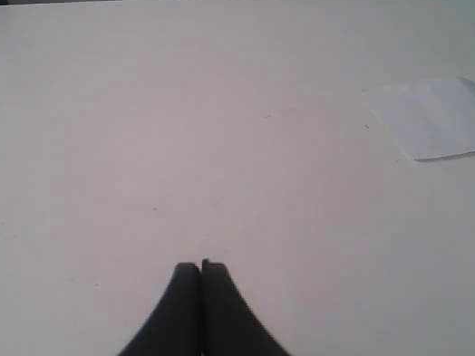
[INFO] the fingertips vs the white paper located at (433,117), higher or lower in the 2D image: lower
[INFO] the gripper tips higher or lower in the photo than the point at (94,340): higher
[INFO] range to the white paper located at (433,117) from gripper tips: 367 mm
